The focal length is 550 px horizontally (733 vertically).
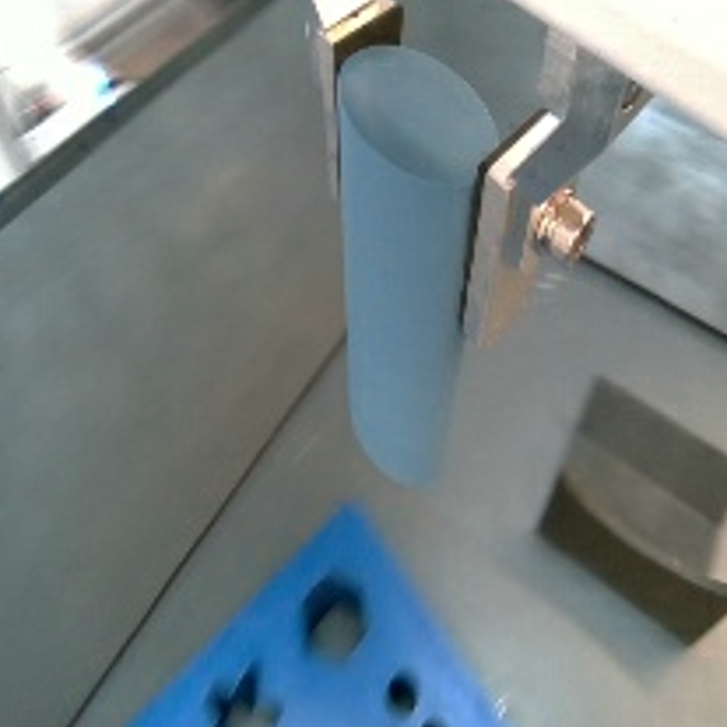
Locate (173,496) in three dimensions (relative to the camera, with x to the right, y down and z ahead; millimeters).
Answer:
(-140, 74, 415)

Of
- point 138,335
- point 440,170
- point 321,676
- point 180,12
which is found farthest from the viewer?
point 180,12

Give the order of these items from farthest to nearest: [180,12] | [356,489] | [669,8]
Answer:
[180,12] > [356,489] > [669,8]

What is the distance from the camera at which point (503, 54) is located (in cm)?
55.6

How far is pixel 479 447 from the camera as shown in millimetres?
456

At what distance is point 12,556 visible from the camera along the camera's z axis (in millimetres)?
355

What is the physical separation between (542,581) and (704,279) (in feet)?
0.890

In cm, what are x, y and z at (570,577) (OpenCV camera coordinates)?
(15.4, 11.9, 40.3)

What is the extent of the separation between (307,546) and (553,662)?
181 mm

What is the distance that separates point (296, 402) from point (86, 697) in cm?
22.0

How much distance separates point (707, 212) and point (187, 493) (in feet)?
1.594

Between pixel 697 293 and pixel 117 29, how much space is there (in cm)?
81.4

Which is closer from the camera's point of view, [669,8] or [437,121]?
[669,8]

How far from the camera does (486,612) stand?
39.5cm

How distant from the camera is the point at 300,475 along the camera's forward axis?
0.452 meters

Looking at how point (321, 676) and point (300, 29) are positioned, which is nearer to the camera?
point (321, 676)

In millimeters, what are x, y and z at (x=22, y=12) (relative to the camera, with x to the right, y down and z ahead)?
(-338, -262, 552)

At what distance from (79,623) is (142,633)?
43mm

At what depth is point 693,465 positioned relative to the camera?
0.411 meters

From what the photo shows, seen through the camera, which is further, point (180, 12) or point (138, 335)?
point (180, 12)

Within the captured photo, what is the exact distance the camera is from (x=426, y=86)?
12.5 cm

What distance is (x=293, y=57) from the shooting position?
475 millimetres

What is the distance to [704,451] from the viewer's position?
0.406m
